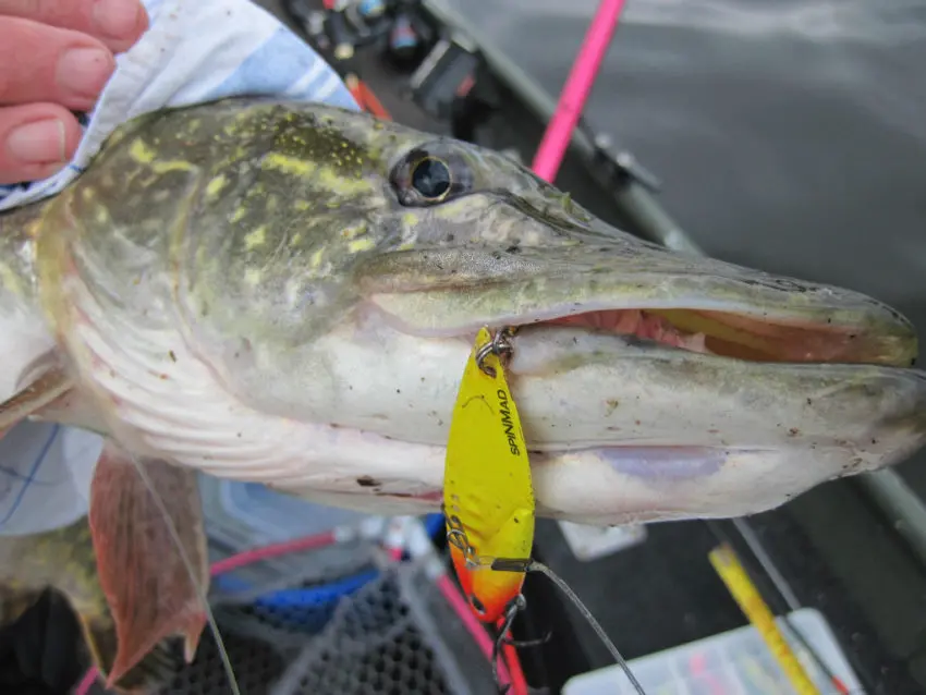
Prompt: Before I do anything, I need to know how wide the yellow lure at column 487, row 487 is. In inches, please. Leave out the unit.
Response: 0.7

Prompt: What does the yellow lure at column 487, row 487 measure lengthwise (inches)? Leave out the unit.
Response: 2.1

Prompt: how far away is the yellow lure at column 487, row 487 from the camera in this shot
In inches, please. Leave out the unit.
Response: 7.5

